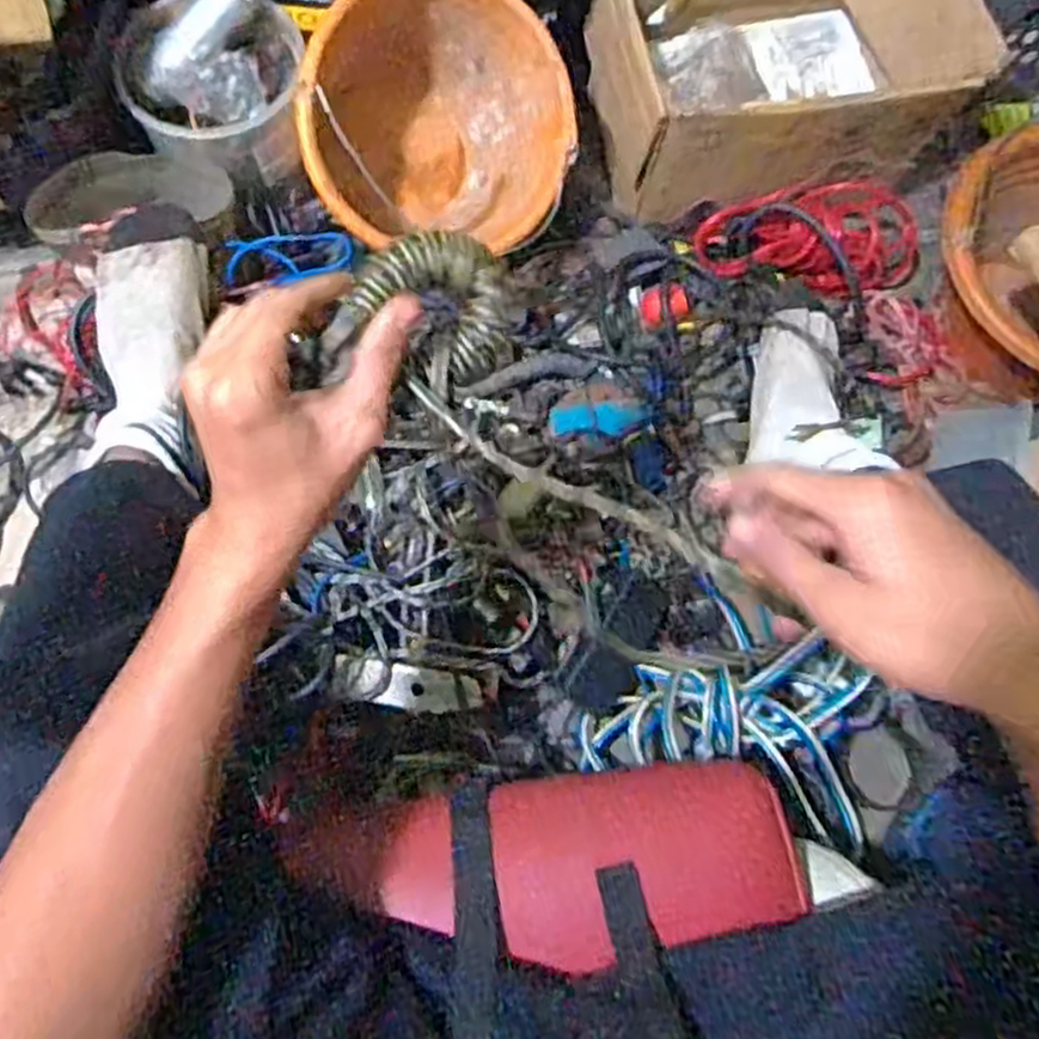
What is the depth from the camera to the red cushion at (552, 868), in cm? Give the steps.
Edge pixels: (296, 872), (778, 797)
True size across the view: about 30.3 cm
Size in the image = sqrt((778 - 296)^2 + (872 - 797)^2) = 488 px
Focal length: about 910 px
Distance = focal length * true size / size in the image = 910 * 30.3 / 488 = 56.5 cm
